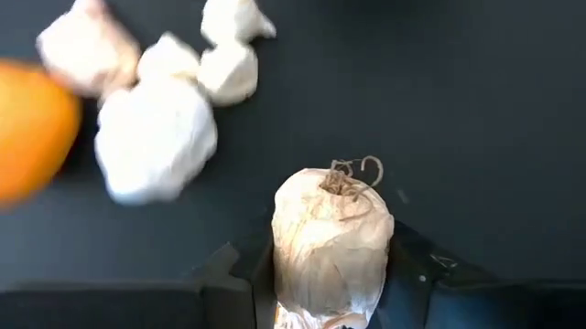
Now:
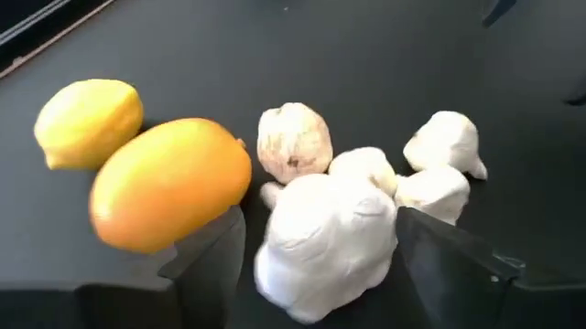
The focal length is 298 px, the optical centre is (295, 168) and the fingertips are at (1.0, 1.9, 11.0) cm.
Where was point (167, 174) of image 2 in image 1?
out of view
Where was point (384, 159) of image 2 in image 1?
[179, 51]
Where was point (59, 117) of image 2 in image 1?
out of view
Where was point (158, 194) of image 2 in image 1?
out of view
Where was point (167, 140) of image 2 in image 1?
out of view
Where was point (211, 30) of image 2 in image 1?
out of view
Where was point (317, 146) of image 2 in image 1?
[115, 55]
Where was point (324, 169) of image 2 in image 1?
[132, 76]
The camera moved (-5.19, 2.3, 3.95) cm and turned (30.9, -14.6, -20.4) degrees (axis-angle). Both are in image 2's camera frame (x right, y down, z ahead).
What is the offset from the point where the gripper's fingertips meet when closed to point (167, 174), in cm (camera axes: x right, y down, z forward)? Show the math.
Same point in image 1: out of view, so can't triangulate
Depth ~ 13.5 cm
Right of the camera = (x - centre x) * depth / focal length = (167 - 295) * 13.5 / 298 = -5.8 cm
Down from the camera = (y - centre y) * depth / focal length = (174 - 168) * 13.5 / 298 = 0.3 cm
From the fingertips = (right, down, depth) - fingertips = (-5.8, 0.3, 13.5) - (1.0, 1.9, 11.0) = (-6.8, -1.6, 2.5) cm
Would closing now pinch that exact spot? no
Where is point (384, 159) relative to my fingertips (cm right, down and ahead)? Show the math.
Same point in image 1: (179, 51)
Lens distortion: small
Corrected for the turn = (179, 51) rotated by (-30.9, 14.6, 20.4) degrees = (280, 201)
Disparity in x = 280 - 384 = -104 px
Pixels from centre = 280 - 295 = -15 px
Depth = (focal length * move right - pixels from centre * move ahead) / disparity = (298 * (-5.19) - (-15) * 3.95) / (-104) = (-1546.62 - (-59.25)) / (-104) = -1487.37 / (-104) = 14.3 cm
Right of the camera = (x - centre x) * depth / focal length = (384 - 295) * 14.3 / 298 = 4.3 cm
Down from the camera = (y - centre y) * depth / focal length = (159 - 168) * 14.3 / 298 = -0.4 cm
From the fingertips = (right, down, depth) - fingertips = (4.3, -0.4, 14.3) - (1.0, 1.9, 11.0) = (3.3, -2.3, 3.3) cm
Would closing now pinch that exact spot? no
